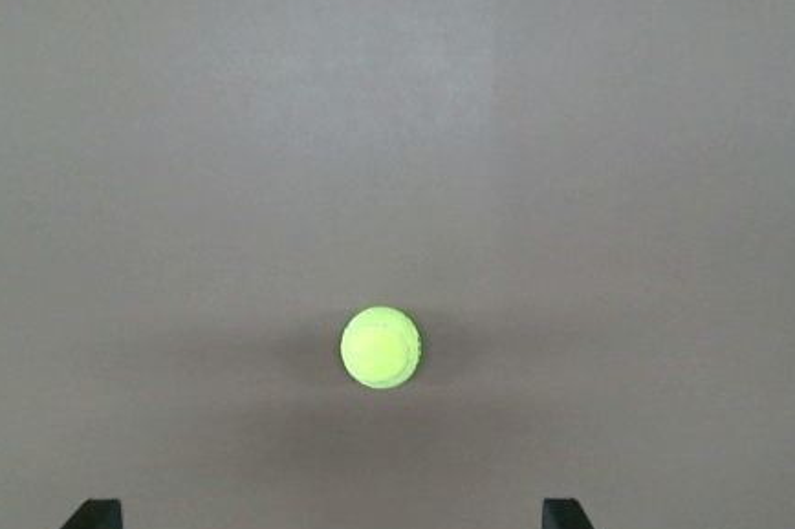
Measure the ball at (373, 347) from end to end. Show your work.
True size ~ 6.6 cm
Opposite edges: (339, 347), (422, 347)
Size in pixels = 422 - 339 = 83 px
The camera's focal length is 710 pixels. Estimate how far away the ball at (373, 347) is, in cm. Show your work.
Distance = focal length * true size / size in pixels = 710 * 6.6 / 83 = 56.5 cm
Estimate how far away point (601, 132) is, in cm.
59.0
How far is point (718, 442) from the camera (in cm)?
61.1
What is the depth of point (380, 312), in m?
0.581
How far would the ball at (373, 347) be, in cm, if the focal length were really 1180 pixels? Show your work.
Distance = focal length * true size / size in pixels = 1180 * 6.6 / 83 = 93.8 cm
